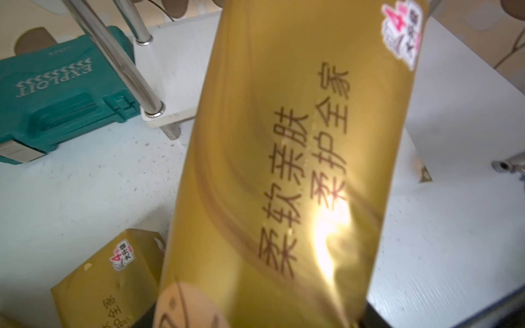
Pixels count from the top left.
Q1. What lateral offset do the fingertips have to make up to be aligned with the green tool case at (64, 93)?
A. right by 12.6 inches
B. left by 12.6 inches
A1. B. left by 12.6 inches

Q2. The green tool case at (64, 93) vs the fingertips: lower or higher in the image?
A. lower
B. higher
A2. B. higher

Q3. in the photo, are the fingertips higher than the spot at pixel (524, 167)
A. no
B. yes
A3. A. no

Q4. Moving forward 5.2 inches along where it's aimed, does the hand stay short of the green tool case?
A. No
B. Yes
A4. B. Yes

